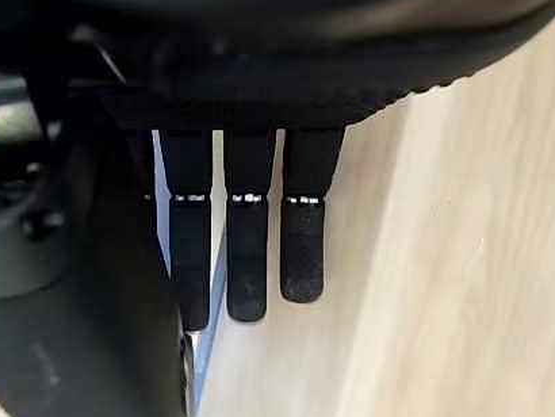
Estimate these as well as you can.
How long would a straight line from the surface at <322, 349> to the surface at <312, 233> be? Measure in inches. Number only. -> 2
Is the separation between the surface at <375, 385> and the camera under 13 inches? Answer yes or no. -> Yes.
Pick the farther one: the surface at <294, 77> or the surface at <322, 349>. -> surface at <322, 349>
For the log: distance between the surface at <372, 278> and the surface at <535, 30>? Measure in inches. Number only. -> 4
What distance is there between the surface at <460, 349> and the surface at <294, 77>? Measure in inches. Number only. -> 5
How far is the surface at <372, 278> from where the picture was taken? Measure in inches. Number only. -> 6
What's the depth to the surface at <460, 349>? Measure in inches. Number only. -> 6
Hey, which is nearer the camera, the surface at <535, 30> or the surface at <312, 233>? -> surface at <535, 30>
